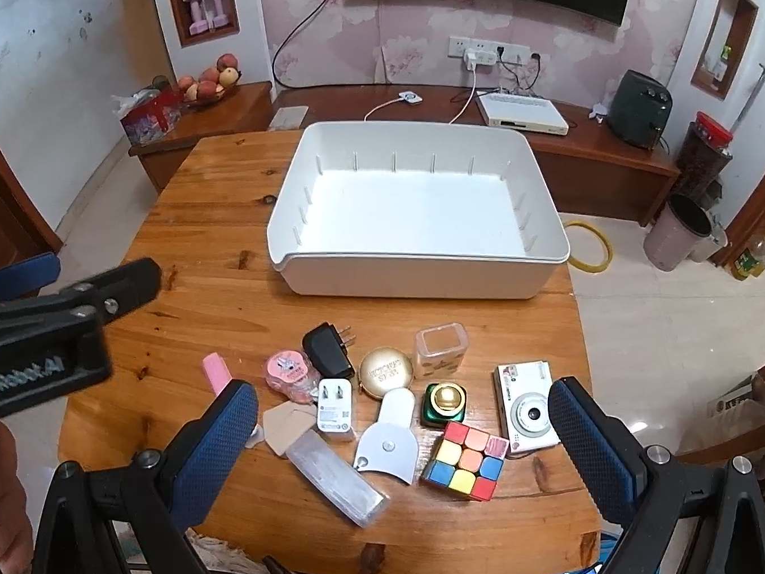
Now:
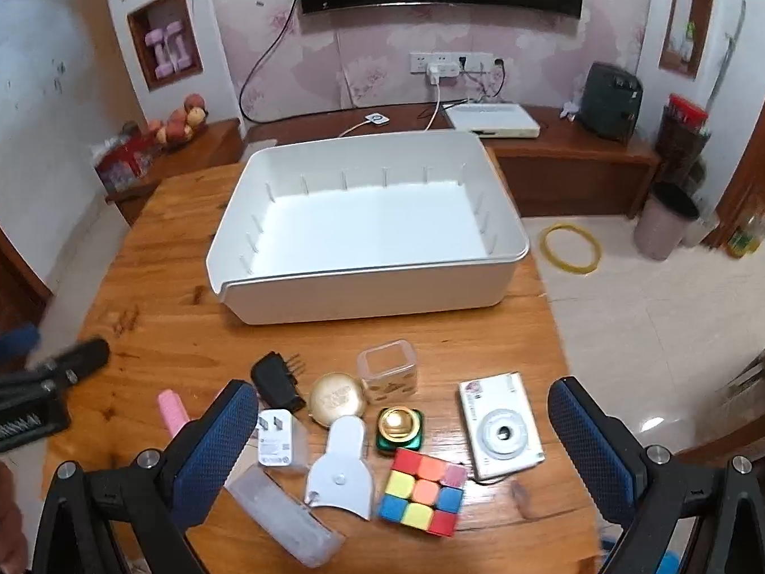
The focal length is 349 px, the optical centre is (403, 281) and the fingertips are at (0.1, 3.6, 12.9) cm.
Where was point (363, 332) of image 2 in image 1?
[408, 311]
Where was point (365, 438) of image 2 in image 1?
[414, 410]
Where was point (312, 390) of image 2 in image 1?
[363, 362]
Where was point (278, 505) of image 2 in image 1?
[332, 469]
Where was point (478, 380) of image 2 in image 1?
[513, 364]
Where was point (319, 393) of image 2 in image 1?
[371, 365]
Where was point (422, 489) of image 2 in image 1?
[468, 458]
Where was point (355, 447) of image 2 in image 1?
[405, 418]
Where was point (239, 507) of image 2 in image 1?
[295, 471]
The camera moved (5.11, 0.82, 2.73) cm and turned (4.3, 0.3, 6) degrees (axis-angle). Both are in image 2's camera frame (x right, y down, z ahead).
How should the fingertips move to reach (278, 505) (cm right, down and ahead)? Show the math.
In image 1: (332, 469)
Lens distortion: too large to triangulate
Depth ≈ 19.5 cm
Right of the camera ≈ -8.7 cm
Down from the camera ≈ 15.7 cm
Offset = (right, down, depth) - fingertips = (-8.7, 15.7, 19.5) - (0.1, 3.6, 12.9) = (-8.8, 12.1, 6.6) cm
Between the fingers? no
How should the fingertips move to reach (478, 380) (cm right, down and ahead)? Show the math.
In image 1: (513, 364)
Lens distortion: too large to triangulate
Depth ≈ 29.1 cm
Right of the camera ≈ 6.5 cm
Down from the camera ≈ 8.6 cm
Offset = (right, down, depth) - fingertips = (6.5, 8.6, 29.1) - (0.1, 3.6, 12.9) = (6.4, 5.0, 16.2) cm
Between the fingers? no
